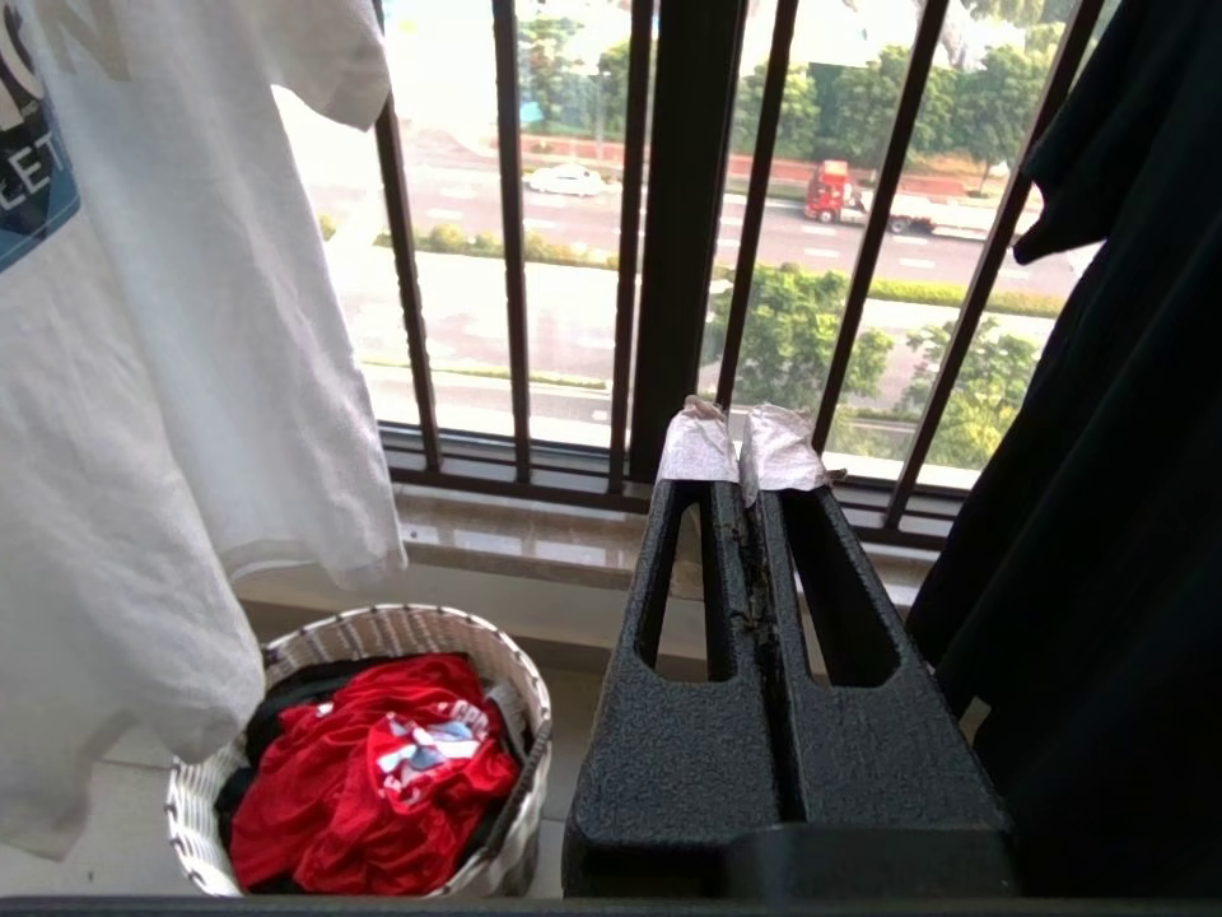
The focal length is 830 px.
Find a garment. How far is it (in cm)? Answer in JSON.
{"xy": [387, 774], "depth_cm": 78.3}
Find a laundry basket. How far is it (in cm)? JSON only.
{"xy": [387, 632], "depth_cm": 93.0}
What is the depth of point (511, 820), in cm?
81.4
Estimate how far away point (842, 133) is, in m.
0.775
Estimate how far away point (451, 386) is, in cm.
118.2
